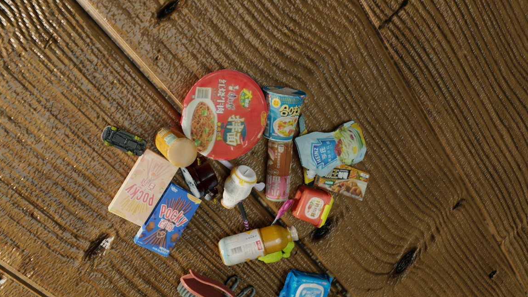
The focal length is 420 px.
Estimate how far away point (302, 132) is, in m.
1.03
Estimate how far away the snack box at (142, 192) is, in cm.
91.0
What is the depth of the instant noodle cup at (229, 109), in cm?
91.1
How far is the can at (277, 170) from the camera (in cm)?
100.2
